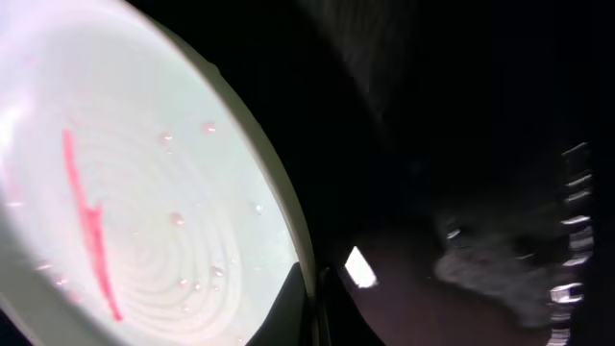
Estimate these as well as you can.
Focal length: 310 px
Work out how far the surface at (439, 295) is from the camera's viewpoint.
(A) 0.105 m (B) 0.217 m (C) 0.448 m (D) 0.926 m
A
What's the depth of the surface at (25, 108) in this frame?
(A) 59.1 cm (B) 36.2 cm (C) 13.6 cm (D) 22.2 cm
C
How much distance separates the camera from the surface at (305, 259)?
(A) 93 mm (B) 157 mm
A
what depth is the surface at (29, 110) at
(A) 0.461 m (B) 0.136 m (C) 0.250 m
B
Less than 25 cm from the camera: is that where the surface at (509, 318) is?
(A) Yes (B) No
A
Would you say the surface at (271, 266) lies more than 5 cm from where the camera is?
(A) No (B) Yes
B
